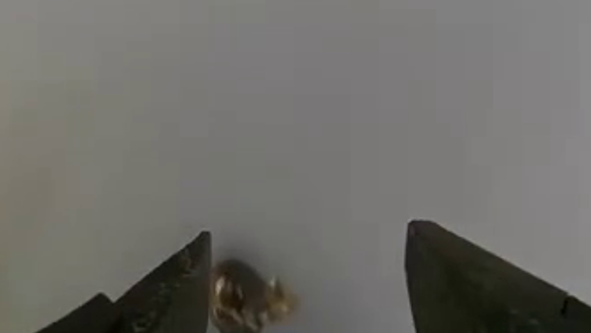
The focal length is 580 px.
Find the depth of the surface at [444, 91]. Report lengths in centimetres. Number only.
16.4
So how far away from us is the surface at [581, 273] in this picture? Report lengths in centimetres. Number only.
18.7
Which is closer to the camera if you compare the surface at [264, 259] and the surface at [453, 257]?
surface at [453, 257]
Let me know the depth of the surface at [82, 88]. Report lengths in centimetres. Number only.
14.7
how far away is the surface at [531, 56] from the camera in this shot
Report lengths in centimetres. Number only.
16.6
